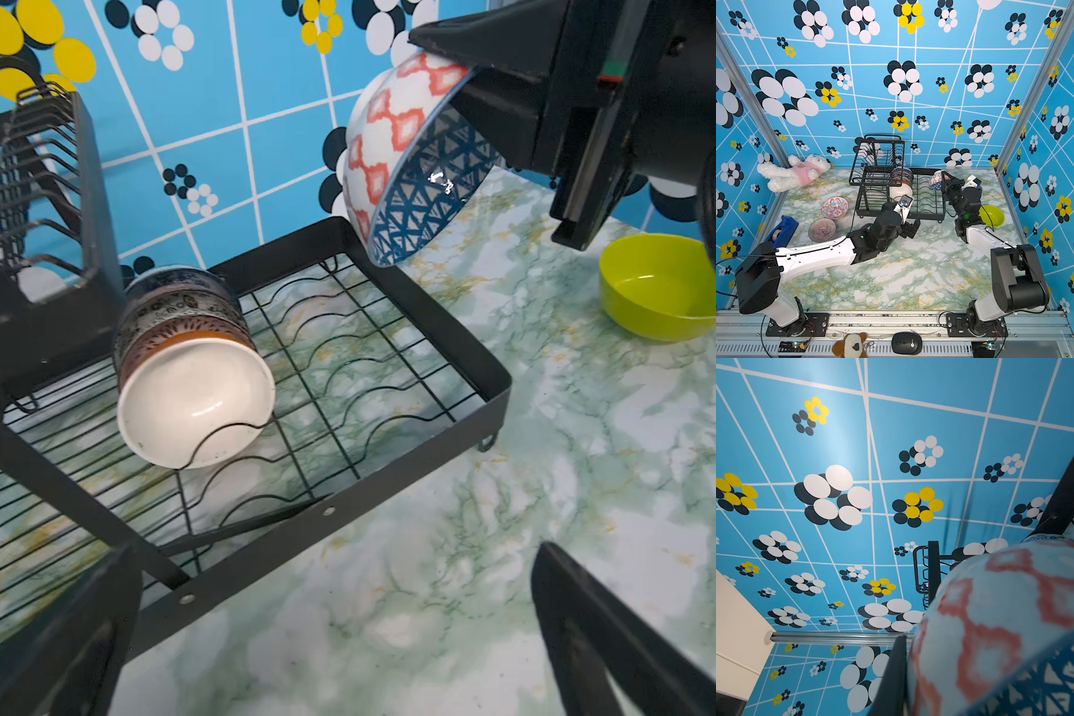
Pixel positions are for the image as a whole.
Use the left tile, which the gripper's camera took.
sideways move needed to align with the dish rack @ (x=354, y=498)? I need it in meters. 0.019 meters to the right
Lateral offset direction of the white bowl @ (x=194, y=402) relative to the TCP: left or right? left
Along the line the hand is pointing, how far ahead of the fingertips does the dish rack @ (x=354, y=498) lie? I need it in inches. about 5.2 inches
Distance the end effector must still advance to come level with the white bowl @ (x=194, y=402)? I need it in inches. about 9.2 inches
